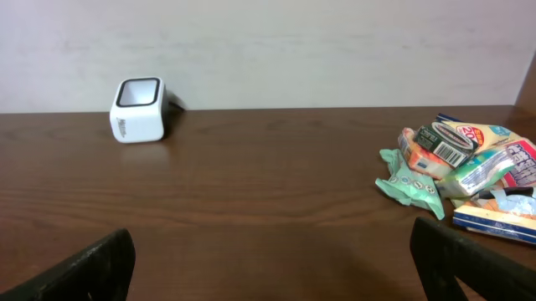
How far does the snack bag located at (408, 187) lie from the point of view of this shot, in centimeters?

33.3 centimetres

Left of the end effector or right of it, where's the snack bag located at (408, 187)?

right

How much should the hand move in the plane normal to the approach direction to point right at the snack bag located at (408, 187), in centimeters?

17.5 centimetres right, 11.0 centimetres down

